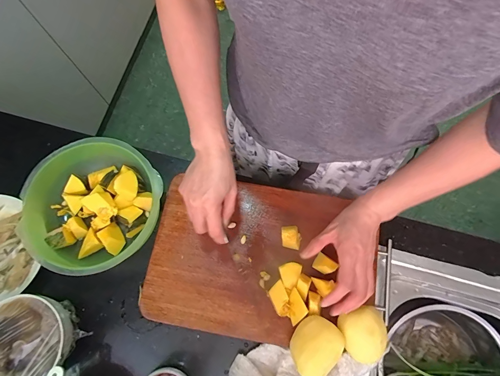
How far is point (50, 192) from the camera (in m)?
0.50
